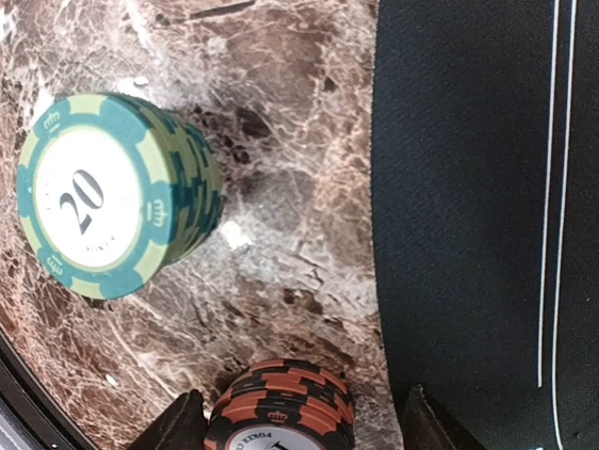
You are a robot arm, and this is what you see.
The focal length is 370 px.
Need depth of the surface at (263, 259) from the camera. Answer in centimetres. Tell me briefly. The distance between the lens and the surface at (263, 259) is 9.0 centimetres.
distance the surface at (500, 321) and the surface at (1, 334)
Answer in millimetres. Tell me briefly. Going straight from the surface at (500, 321) to the surface at (1, 334) covers 182 millimetres.
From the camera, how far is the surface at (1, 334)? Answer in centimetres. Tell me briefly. Seen from the camera, the surface at (1, 334) lies at a depth of 11.3 centimetres.
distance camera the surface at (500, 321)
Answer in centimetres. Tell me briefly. Measured from the camera, the surface at (500, 321) is 8.5 centimetres away.
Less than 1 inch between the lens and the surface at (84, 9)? no
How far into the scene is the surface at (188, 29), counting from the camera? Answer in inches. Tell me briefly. The surface at (188, 29) lies at roughly 3.1 inches from the camera.
